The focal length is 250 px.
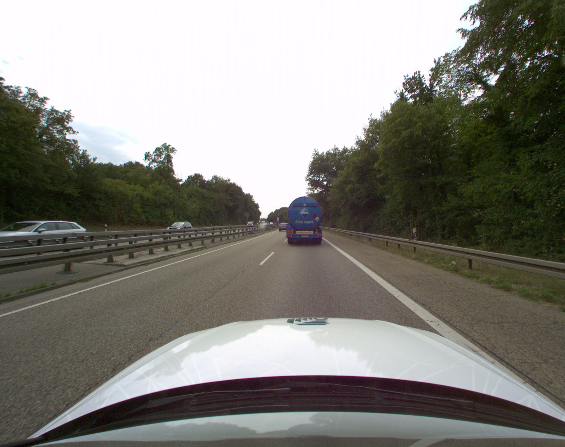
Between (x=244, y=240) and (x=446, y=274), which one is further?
(x=244, y=240)

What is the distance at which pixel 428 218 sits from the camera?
1606cm

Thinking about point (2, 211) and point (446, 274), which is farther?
point (2, 211)

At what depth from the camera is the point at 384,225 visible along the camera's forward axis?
2440cm

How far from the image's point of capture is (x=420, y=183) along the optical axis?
1564 cm

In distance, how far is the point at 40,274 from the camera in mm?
7732

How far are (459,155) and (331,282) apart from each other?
14501 mm

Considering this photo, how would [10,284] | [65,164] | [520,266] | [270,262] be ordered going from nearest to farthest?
1. [520,266]
2. [10,284]
3. [270,262]
4. [65,164]

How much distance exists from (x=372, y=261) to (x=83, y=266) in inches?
396

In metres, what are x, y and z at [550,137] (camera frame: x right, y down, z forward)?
(8.41, -2.64, 7.19)

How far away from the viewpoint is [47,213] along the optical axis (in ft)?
87.7

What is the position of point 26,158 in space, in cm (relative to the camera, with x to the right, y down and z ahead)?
(-2009, -513, 2192)

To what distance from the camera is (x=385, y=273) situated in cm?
722

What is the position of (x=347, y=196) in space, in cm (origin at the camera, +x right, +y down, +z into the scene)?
(871, -351, 3304)

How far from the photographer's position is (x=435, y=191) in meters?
15.0

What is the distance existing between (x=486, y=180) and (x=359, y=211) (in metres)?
25.8

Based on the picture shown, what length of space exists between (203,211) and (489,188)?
5916 centimetres

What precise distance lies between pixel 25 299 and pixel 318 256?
358 inches

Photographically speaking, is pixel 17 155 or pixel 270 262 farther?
pixel 17 155

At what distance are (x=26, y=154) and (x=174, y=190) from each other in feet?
117

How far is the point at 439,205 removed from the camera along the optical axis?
1540 centimetres

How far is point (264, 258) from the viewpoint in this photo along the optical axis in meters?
11.1

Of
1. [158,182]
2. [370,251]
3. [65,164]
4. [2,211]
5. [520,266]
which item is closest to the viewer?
[520,266]
